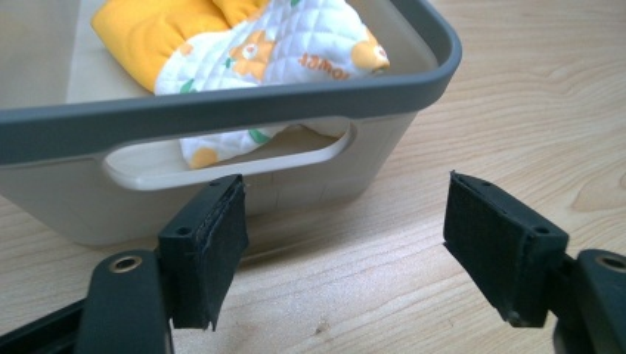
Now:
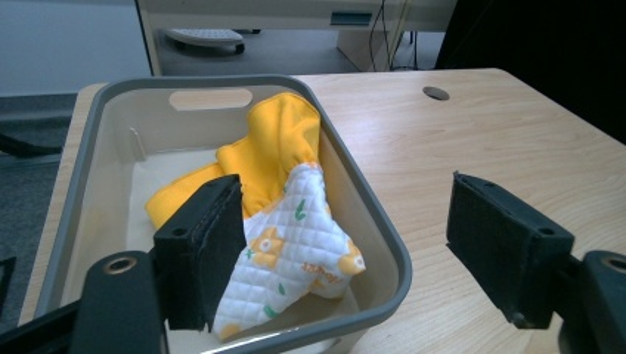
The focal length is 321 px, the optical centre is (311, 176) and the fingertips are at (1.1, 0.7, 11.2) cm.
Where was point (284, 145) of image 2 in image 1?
out of view
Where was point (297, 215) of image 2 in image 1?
[293, 3]
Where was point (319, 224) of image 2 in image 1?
[325, 2]
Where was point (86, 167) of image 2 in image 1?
out of view
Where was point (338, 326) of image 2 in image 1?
[352, 91]
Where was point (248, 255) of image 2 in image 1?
[227, 65]
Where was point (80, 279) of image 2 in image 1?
out of view
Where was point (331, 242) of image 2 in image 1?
[342, 23]
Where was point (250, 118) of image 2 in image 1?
out of view
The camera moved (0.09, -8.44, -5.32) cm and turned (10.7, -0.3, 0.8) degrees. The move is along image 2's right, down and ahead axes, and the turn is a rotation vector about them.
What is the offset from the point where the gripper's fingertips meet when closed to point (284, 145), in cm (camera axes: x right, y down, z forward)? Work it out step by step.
Same point in image 1: out of view, so can't triangulate
Estimated depth ~ 24.7 cm
Right of the camera = (x - centre x) * depth / focal length = (284 - 311) * 24.7 / 321 = -2.1 cm
Down from the camera = (y - centre y) * depth / focal length = (145 - 176) * 24.7 / 321 = -2.4 cm
Offset = (right, down, depth) - fingertips = (-2.1, -2.4, 24.7) - (1.1, 0.7, 11.2) = (-3.2, -3.1, 13.5) cm
If I closed now, would that point be between the fingertips? no
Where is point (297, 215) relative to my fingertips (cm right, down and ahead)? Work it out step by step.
Same point in image 1: (293, 3)
Lens distortion: small
Without the rotation = (293, 3) rotated by (-10.7, 0.3, -0.8) degrees = (294, 74)
Disparity in y = 74 - 215 = -141 px
Pixels from centre = 74 - 176 = -102 px
Depth = (focal length * move down - pixels from centre * move ahead) / disparity = (321 * (-8.44) - (-102) * (-5.32)) / (-141) = (-2709.24 - 542.64) / (-141) = -3251.88 / (-141) = 23.1 cm
Right of the camera = (x - centre x) * depth / focal length = (297 - 311) * 23.1 / 321 = -1.0 cm
Down from the camera = (y - centre y) * depth / focal length = (215 - 176) * 23.1 / 321 = 2.8 cm
Offset = (right, down, depth) - fingertips = (-1.0, 2.8, 23.1) - (1.1, 0.7, 11.2) = (-2.1, 2.1, 11.9) cm
If I closed now, would that point be between the fingertips? no
